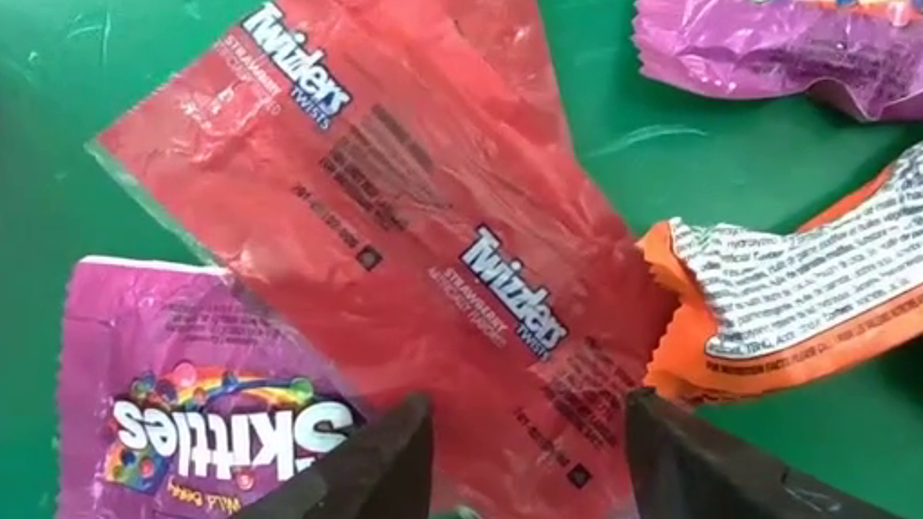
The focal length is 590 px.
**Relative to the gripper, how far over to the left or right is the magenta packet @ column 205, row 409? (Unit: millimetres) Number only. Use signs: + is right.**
-64

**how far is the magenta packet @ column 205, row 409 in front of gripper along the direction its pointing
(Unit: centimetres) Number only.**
0.6

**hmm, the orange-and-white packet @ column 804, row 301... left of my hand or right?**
right

